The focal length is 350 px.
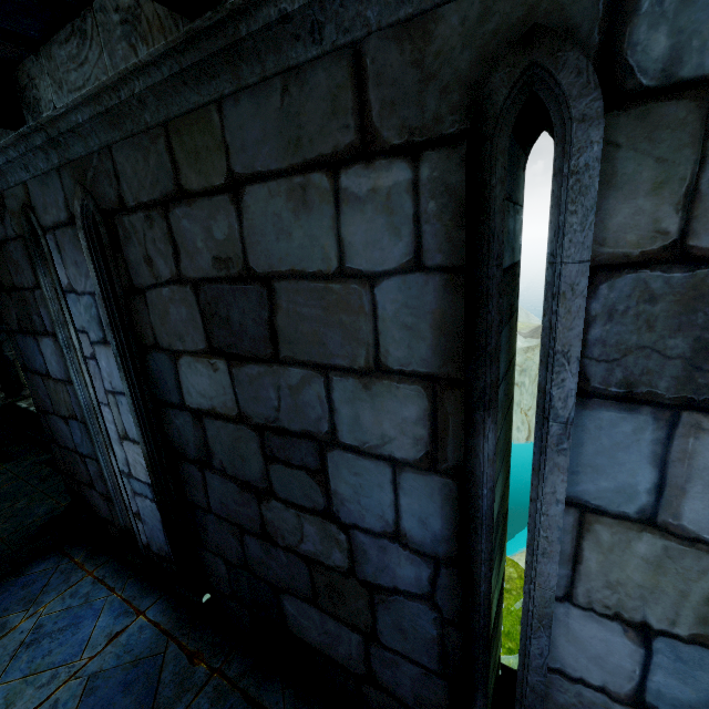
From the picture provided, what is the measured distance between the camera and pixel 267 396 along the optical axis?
2.10m

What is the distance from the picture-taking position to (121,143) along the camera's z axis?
2094mm

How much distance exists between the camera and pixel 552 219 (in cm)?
118

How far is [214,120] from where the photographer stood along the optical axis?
1711mm

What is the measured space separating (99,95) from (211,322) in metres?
1.33

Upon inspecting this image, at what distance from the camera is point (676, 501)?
3.95 feet

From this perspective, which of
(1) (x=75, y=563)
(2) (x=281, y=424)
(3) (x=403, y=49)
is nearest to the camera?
(3) (x=403, y=49)

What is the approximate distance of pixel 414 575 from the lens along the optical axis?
1.92m

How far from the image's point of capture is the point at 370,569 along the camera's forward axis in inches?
82.2

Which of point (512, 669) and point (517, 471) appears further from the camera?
point (517, 471)

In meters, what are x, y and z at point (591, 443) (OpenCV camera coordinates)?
(0.86, 0.32, 1.29)

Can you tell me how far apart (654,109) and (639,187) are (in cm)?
19

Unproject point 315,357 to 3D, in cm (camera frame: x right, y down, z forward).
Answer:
(-20, 1, 182)

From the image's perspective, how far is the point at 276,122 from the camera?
1.55m

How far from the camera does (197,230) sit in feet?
6.53

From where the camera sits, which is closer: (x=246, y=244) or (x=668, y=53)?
(x=668, y=53)

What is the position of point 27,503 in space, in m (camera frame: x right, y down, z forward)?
(-6.16, 2.80, 6.67)

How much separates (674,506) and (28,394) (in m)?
12.9

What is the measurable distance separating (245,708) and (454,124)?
12.6 feet

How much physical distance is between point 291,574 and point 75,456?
3.18 meters

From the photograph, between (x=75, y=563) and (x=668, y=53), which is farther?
(x=75, y=563)

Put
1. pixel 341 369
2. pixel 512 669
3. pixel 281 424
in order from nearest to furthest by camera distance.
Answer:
pixel 341 369
pixel 281 424
pixel 512 669

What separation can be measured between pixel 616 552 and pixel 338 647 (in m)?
2.06
